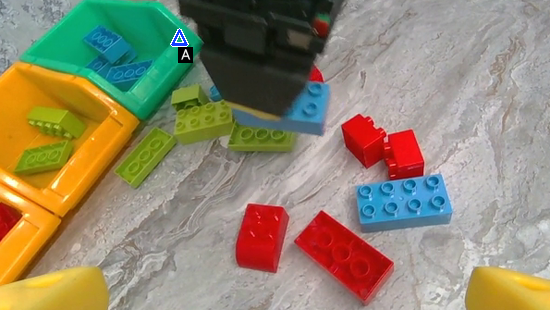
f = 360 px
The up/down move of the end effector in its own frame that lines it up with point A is ten millimetres up.
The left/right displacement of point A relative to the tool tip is one hundred twenty-one millimetres to the left.
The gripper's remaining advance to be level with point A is three hundred sixty-three millimetres.
